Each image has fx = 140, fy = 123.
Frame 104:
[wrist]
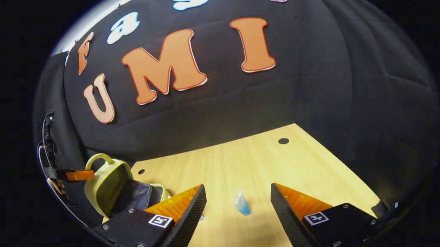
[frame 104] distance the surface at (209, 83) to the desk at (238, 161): 40.4 cm
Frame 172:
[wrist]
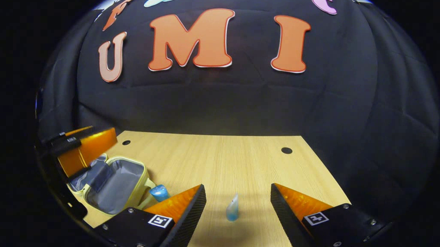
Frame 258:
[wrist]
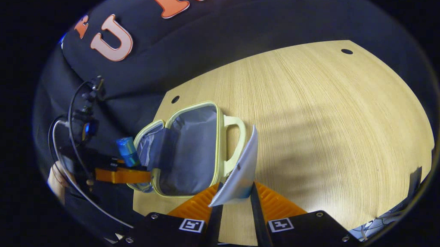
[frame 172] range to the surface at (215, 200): 33.4 cm
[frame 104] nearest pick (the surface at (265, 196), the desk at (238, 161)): The surface at (265, 196)
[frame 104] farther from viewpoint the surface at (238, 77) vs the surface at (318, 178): The surface at (238, 77)
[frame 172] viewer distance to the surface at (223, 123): 66.3 cm
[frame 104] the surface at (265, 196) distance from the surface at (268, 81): 53.8 cm
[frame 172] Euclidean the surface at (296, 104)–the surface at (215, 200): 55.8 cm
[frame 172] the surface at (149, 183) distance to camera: 34.6 cm
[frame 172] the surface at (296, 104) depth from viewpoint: 56.4 cm
